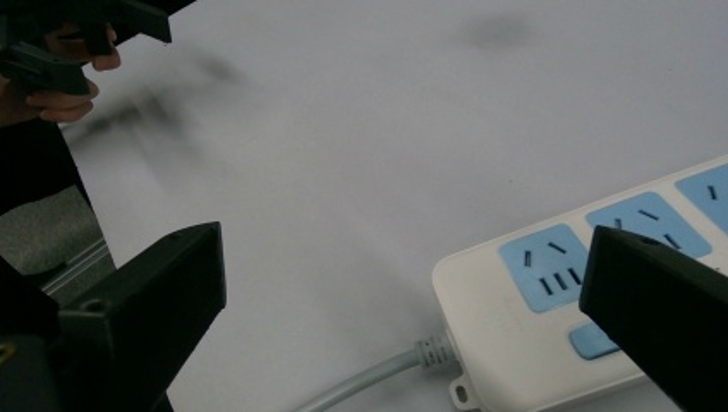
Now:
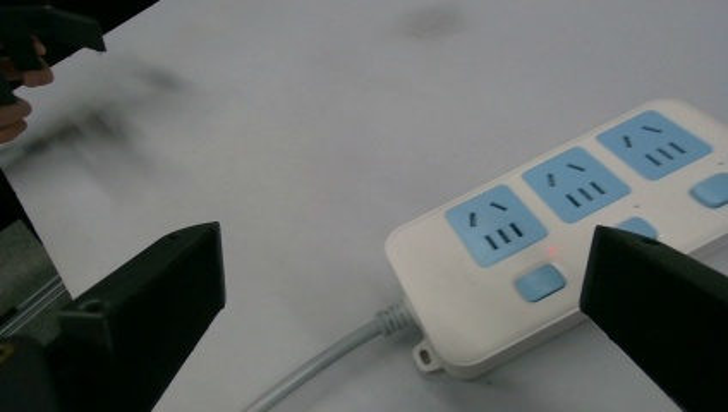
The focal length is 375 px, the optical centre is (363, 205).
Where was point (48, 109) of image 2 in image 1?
[113, 89]
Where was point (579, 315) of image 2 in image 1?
[638, 380]
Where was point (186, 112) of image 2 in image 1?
[239, 104]
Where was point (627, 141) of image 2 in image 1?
[712, 192]
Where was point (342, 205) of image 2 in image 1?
[387, 219]
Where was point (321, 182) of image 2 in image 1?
[368, 193]
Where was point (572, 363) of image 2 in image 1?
out of view
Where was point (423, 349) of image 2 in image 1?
[460, 385]
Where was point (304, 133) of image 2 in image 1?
[354, 138]
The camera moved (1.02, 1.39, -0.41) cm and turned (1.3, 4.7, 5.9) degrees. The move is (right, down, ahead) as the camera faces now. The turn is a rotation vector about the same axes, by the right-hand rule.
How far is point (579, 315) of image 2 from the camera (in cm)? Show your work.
In image 1: (638, 380)
Lens distortion: small
With the camera's turn undone = (638, 380) rotated by (-1.3, -4.7, -5.9) degrees = (611, 354)
Disparity in y = 354 - 315 = 39 px
Pixels from centre = 354 - 205 = 149 px
Depth = (focal length × move down - pixels from centre × move ahead) / disparity = (375 × 1.39 - 149 × (-0.41)) / 39 = (521.25 - (-61.09)) / 39 = 582.34 / 39 = 14.9 cm
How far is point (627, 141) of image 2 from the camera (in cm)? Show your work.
In image 1: (712, 192)
Lens distortion: small
With the camera's turn undone = (712, 192) rotated by (-1.3, -4.7, -5.9) degrees = (656, 169)
Disparity in x = 656 - 627 = 29 px
Pixels from centre = 656 - 363 = 293 px
Depth = (focal length × move right - pixels from centre × move ahead) / disparity = (375 × 1.02 - 293 × (-0.41)) / 29 = (382.5 - (-120.13)) / 29 = 502.63 / 29 = 17.3 cm
